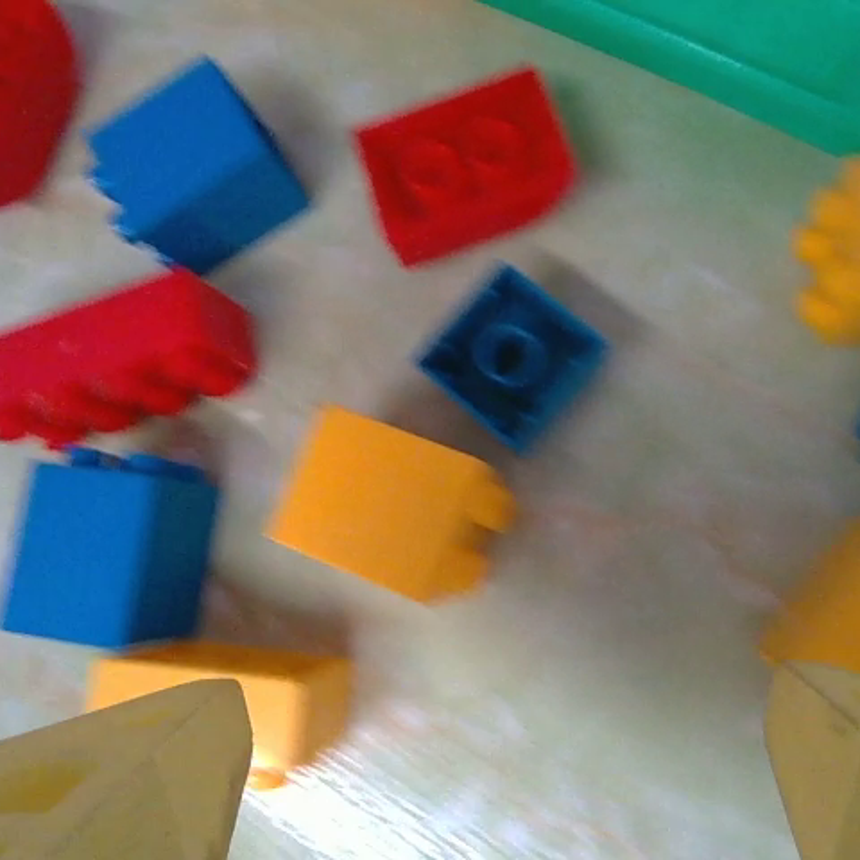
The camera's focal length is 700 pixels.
Input: Which side of the dark blue lego @ column 197, row 178 is the orange lego @ column 398, row 509 on in the image, left or right?
Output: right
Input: Is the blue brick @ column 115, row 533 found to the left or right of the orange lego @ column 398, row 509 in this wrist-cam image?
Output: left
Input: Suppose the gripper extends 5 inches forward. Do the fingertips end up beyond the point level with the orange lego @ column 398, row 509?
Output: yes
Input: If the robot picked up the dark blue lego @ column 197, row 178, which way would it have to carry it in the image to reach the blue brick @ column 115, row 533, down or up?
Output: down
Input: Would the gripper's fingertips pass the blue brick @ column 115, row 533 on a forward move of 4 inches?
Output: yes
